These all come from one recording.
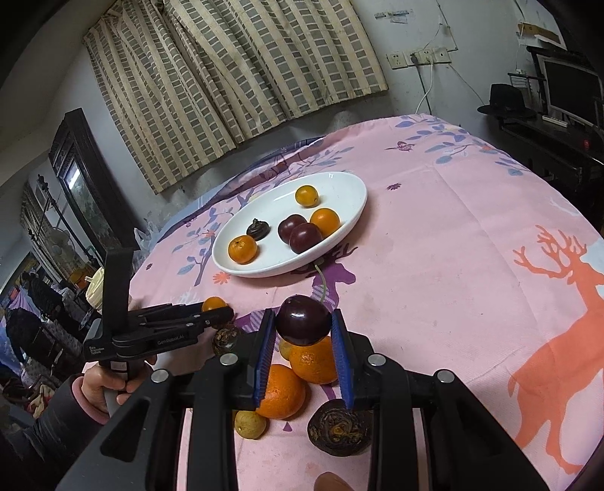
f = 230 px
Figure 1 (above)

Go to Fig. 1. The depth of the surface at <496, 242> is 175 mm.
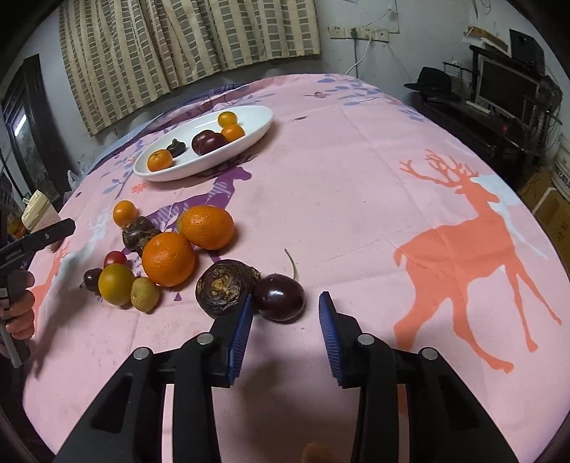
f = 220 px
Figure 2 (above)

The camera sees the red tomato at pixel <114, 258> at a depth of 170 mm.
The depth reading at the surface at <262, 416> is 92 mm.
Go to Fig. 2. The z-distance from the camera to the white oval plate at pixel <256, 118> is 353 mm.
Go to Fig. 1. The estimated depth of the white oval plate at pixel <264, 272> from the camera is 258 mm.
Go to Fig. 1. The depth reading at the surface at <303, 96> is 843 mm.
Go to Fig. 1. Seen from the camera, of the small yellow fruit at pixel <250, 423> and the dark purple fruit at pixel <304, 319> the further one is the small yellow fruit.
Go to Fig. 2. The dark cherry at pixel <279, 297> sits 116 mm from the camera.
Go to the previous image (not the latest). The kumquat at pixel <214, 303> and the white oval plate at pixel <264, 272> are 78 mm apart.
